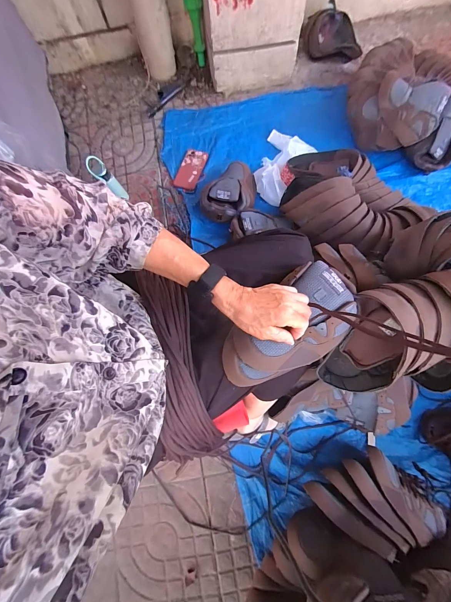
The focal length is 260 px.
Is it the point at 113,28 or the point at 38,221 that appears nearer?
the point at 38,221

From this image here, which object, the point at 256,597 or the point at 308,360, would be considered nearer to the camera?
the point at 308,360

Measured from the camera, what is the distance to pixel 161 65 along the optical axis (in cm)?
109.0

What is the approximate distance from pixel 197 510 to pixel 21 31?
1520 mm

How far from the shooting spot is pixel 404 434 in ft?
2.258

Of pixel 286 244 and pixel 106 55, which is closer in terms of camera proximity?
pixel 286 244

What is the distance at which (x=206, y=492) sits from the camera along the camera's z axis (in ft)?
2.166

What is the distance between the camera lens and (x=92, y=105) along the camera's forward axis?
3.752 feet

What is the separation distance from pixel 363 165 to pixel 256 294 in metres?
0.645

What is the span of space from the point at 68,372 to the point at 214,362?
0.225 m

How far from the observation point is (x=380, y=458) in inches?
22.57

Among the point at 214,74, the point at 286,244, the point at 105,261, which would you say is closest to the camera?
the point at 105,261

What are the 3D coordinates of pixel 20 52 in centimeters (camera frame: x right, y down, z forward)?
(-59.9, -72.5, 81.1)

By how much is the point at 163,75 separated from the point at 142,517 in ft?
5.083

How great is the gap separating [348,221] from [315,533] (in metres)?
0.720

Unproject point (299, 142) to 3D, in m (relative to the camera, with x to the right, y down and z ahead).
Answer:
(0.266, -0.565, 0.953)

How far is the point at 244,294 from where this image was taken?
0.344 m

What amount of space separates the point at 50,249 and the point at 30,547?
263 mm

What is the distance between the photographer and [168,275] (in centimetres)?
34.2

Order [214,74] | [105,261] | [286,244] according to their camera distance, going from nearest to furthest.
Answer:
[105,261]
[286,244]
[214,74]

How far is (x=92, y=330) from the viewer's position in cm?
25.6

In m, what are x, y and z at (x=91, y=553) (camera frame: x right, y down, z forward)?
(-0.088, 0.167, 0.171)

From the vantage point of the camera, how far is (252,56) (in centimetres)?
97.0
